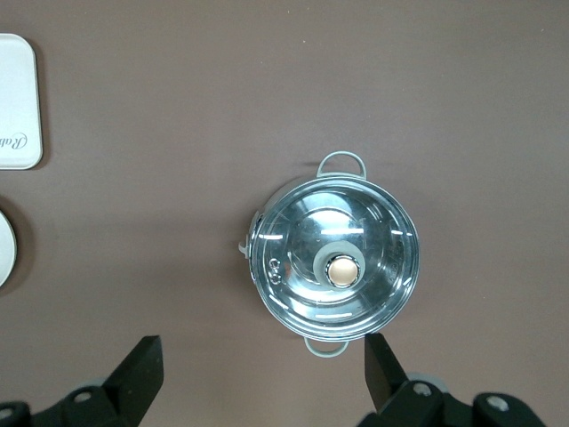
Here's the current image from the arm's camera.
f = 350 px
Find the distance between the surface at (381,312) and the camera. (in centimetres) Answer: 51.4 centimetres.
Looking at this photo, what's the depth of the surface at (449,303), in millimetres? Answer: 635 millimetres.
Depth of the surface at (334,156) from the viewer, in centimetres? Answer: 60.0 centimetres.
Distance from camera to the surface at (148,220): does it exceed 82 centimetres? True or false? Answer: False.
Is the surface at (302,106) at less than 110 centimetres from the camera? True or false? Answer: True.
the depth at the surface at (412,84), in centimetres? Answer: 58.7 centimetres.
